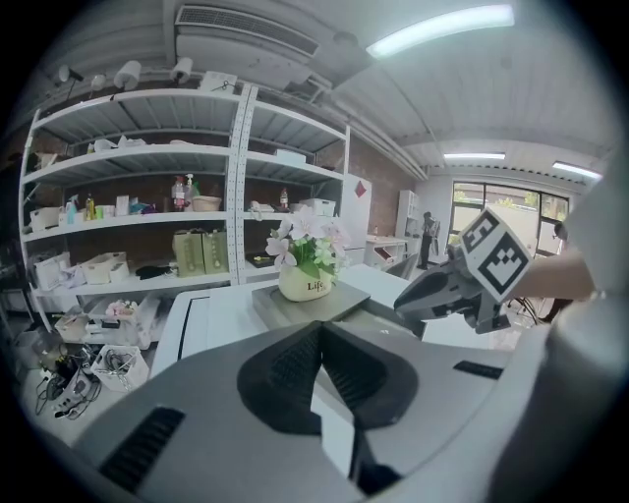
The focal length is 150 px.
> What's the range from the camera to the surface at (x=411, y=305), in cm? Tell me briefly.
About 19 centimetres from the camera.
> Find the depth of the surface at (x=324, y=200). Use cm. Tell me briefly.
The camera is 129 centimetres from the surface at (x=324, y=200).
> If I'm looking through this camera, how far away is the surface at (x=429, y=211), in cm? Tell me briefly.
371 centimetres from the camera.
> Depth check: which is nearer the camera, the surface at (x=267, y=232) or the surface at (x=317, y=251)? Tell me briefly.
It's the surface at (x=317, y=251).
> How far does the camera sit from the surface at (x=392, y=160), in cm? Tell me briefly.
Roughly 282 centimetres from the viewpoint.
> What's the depth of the surface at (x=433, y=232) in this frame, in cm? Tell me briefly.
Around 323 centimetres.
> what's the real distance the surface at (x=411, y=305) to the surface at (x=392, y=160)
Use cm. Tell me briefly.
Straight line: 371 centimetres.
